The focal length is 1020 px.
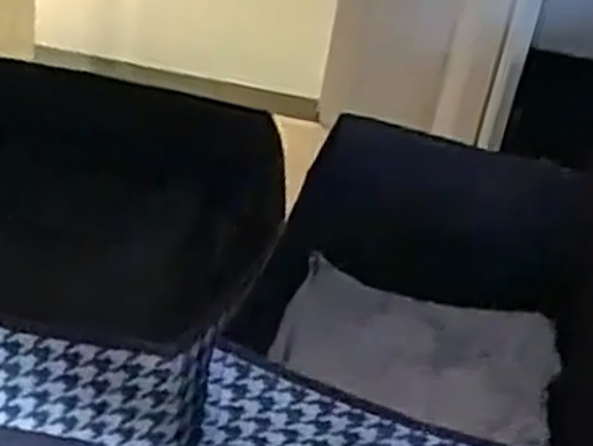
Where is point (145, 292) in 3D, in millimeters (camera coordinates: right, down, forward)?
(-141, 65, 943)

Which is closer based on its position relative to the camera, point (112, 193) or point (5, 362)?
point (5, 362)

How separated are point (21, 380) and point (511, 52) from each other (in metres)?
1.551

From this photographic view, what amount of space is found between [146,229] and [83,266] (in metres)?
0.070

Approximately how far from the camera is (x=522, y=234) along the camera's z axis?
1.010 metres

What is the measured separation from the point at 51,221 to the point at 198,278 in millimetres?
152

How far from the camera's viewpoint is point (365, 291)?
1.042m

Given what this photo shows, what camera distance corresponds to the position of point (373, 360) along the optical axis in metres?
0.957

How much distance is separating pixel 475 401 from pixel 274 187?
0.270 meters

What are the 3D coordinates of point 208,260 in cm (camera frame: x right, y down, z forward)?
(-8.2, 3.4, 93.5)

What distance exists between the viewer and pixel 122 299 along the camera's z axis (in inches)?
37.21

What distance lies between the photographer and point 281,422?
0.671 metres

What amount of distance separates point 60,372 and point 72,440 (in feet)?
0.201

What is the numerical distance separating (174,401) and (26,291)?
12.99 inches

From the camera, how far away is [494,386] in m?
0.932

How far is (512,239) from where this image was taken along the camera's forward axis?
101.5 cm

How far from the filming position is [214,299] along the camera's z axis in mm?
932

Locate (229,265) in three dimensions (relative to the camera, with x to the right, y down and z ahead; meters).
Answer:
(-0.061, 0.039, 0.925)

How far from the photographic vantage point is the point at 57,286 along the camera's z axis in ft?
3.136
